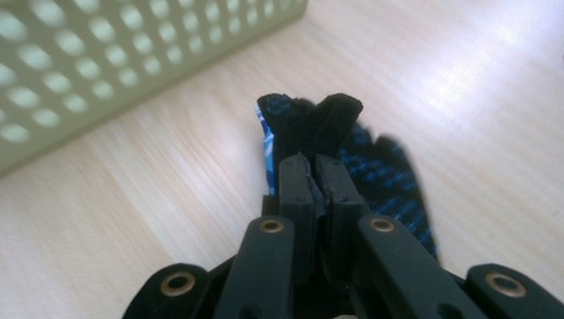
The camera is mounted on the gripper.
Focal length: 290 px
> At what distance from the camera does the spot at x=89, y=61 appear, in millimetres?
about 138 mm
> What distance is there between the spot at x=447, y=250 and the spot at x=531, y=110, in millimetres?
about 126 mm
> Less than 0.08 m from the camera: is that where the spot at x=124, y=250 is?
nope
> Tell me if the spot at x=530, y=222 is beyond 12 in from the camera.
nope
